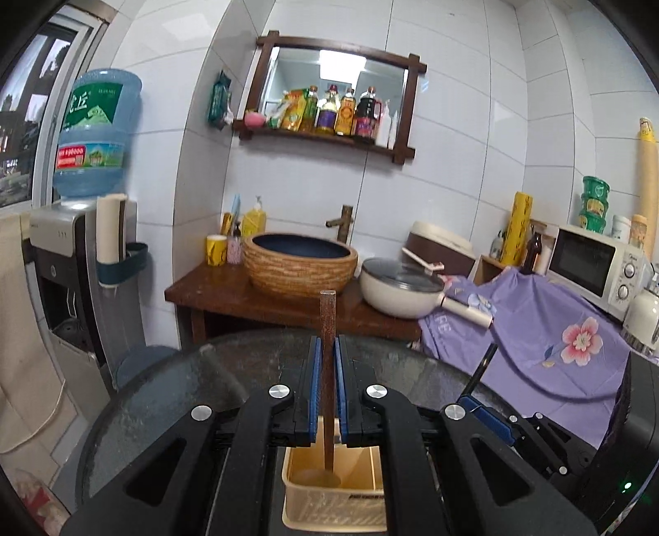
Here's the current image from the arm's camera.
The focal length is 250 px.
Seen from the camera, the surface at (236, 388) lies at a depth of 15in.
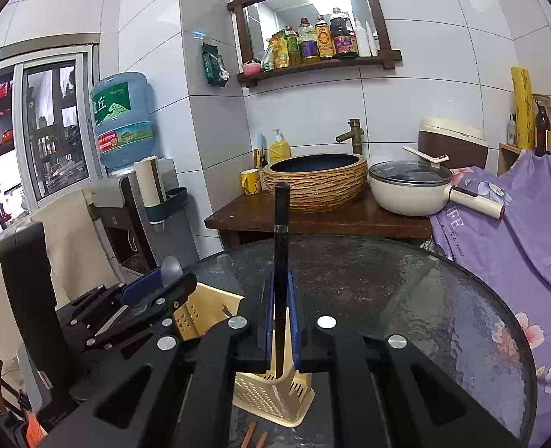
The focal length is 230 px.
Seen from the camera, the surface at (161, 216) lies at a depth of 30in.
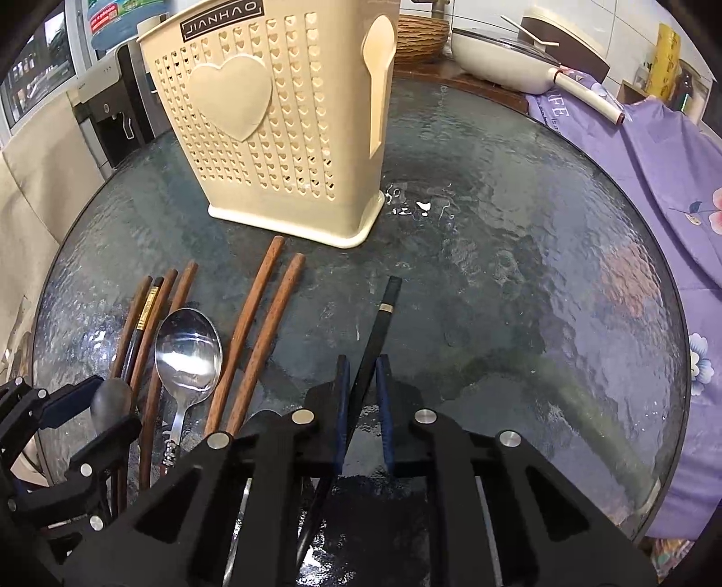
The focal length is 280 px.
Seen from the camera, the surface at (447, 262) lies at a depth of 7in.
